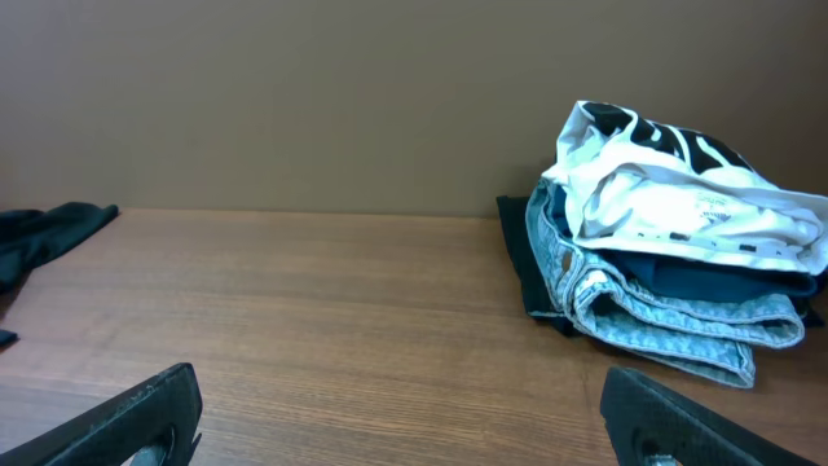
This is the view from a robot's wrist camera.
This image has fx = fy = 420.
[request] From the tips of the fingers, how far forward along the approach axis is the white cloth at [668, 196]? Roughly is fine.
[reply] Still 10 in.
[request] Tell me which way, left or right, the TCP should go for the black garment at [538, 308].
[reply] Right.
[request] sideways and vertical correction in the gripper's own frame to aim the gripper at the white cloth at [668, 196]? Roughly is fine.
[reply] Move the gripper 8 in right and 2 in down.
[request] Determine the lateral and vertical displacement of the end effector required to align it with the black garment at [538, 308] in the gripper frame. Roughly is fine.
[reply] Move 5 in right and 6 in down.
